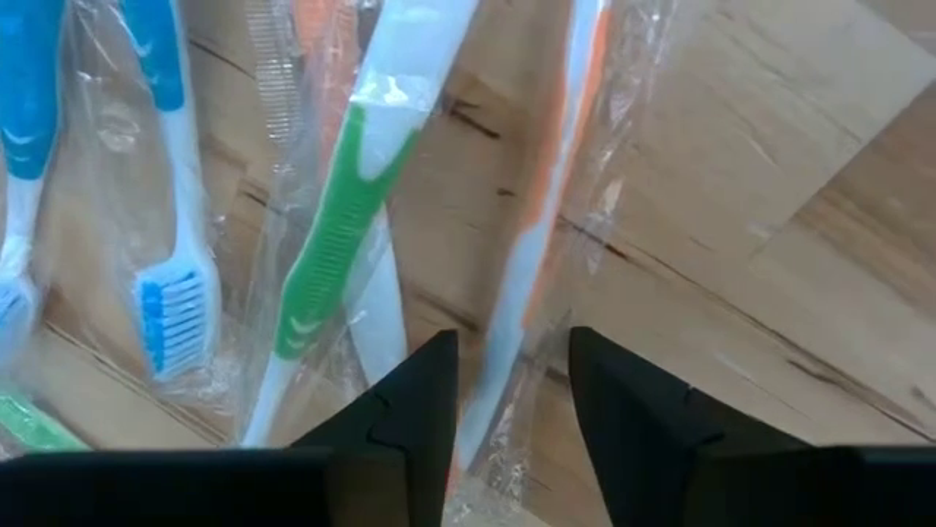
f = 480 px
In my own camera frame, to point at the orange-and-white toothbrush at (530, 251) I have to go up.
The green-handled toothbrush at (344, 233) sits 2 in from the gripper's fingertips.
